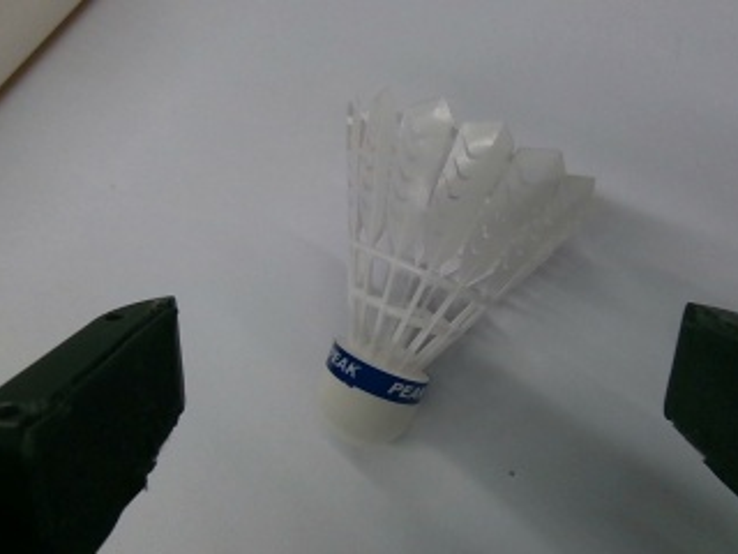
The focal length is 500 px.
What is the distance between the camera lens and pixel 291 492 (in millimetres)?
138

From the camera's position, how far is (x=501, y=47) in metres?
0.170

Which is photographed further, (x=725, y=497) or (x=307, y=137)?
(x=307, y=137)

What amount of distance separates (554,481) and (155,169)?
18.4cm

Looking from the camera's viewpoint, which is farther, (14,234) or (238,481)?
(14,234)

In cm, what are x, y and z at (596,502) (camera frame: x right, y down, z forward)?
(5.1, 5.1, 11.2)

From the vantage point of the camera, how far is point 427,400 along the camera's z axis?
5.29 inches

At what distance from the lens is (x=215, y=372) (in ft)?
0.527

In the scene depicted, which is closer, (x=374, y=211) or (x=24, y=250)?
(x=374, y=211)

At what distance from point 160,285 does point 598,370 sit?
0.147 m

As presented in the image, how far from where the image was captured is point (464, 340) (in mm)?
137

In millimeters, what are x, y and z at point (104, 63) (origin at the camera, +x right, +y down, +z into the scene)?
(-131, -106, 249)

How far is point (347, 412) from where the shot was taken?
119 mm

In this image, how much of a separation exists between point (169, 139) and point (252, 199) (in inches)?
2.30

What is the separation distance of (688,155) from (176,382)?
13.9cm

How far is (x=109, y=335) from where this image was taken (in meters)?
0.076

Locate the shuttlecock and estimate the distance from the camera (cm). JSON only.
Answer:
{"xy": [427, 287], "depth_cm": 11.1}

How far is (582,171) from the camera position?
0.144 metres
